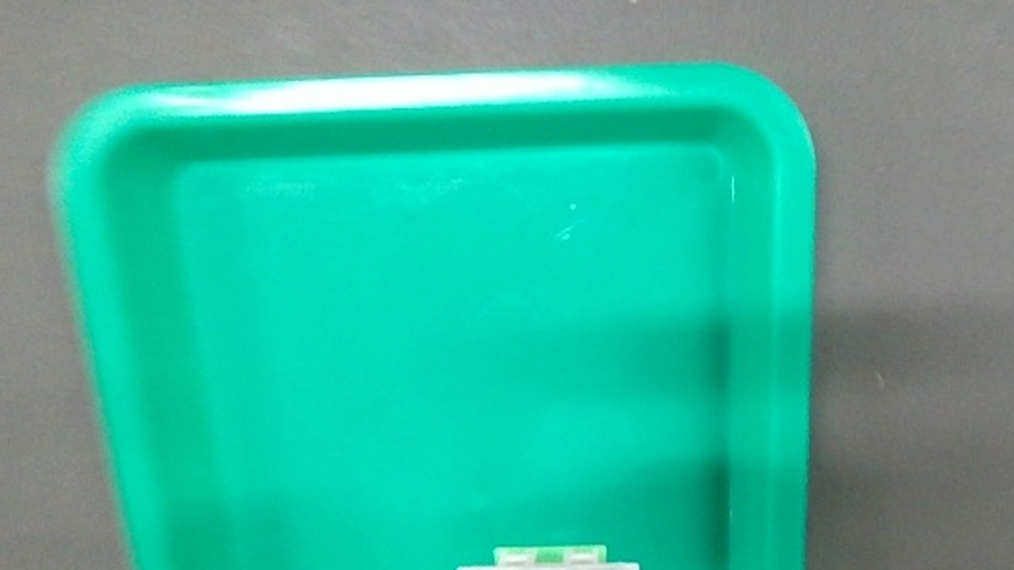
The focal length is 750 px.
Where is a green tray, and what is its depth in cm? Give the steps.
Pixel: (414, 323)
Edges: (101, 406), (807, 382)
Apparent span = sqrt((807 - 101)**2 + (406 - 382)**2) = 706 px
Physical span ~ 26.5 cm
Distance = focal length * physical span / apparent span = 750 * 26.5 / 706 = 28.2 cm
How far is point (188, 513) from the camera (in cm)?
30.1
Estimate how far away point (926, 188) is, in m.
0.290
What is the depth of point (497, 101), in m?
0.258
